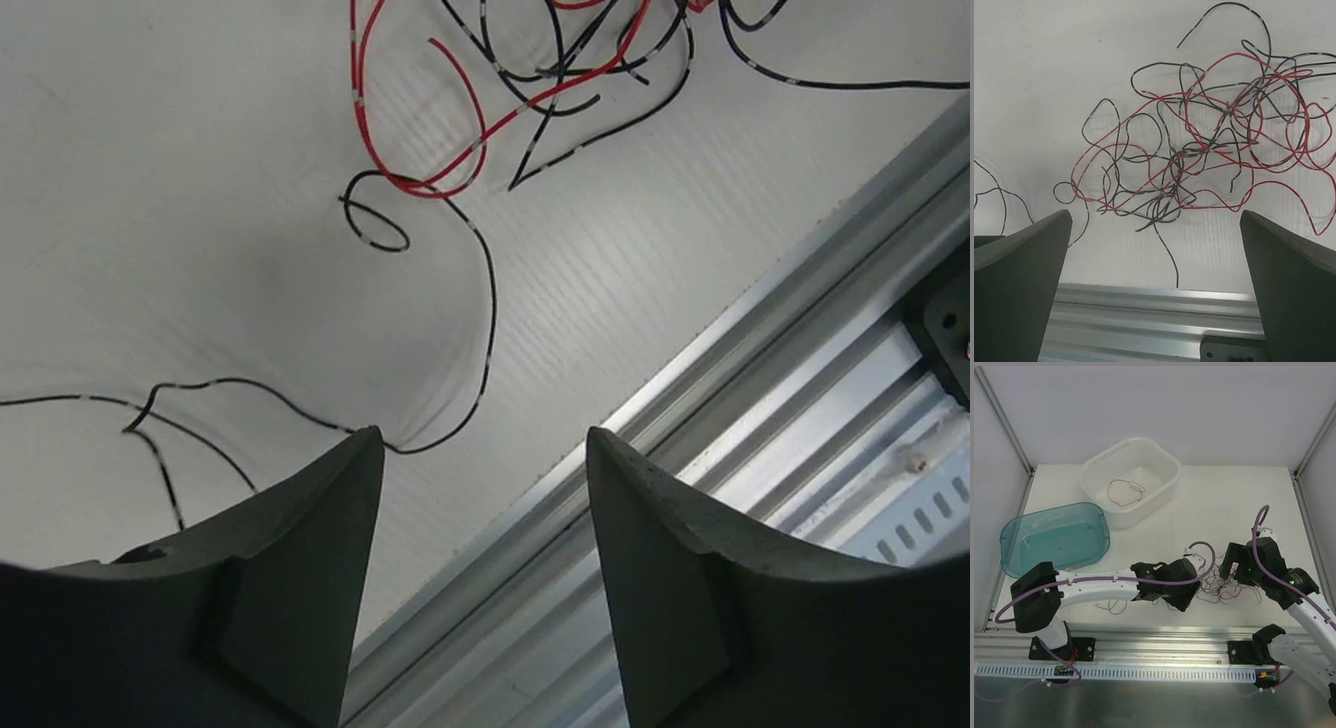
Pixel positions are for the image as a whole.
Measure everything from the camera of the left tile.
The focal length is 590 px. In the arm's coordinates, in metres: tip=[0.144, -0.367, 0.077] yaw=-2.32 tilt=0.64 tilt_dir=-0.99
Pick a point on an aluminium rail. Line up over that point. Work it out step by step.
Aluminium rail: pixel (758, 349)
Where the gripper would land: (433, 379)
Error right in the picture ≈ 0.125 m
Error up in the picture ≈ 0.007 m
Picture right, in the arm's axes = (cos(yaw), sin(yaw)) = (cos(-2.32), sin(-2.32)) = (-0.681, -0.732)
Picture up, in the arm's axes = (-sin(yaw), cos(yaw)) = (0.732, -0.681)
Move = error right × picture right + error up × picture up = 0.125 × (-0.681, -0.732) + 0.007 × (0.732, -0.681) = (-0.080, -0.096) m
Goal = tip + move = (0.144, -0.367) + (-0.080, -0.096) = (0.064, -0.463) m
Length of the move = √((-0.080)² + (-0.096)²) = 0.125 m
Lined up before moving (within 0.02 m)? 0.125 ≥ 0.02, so no
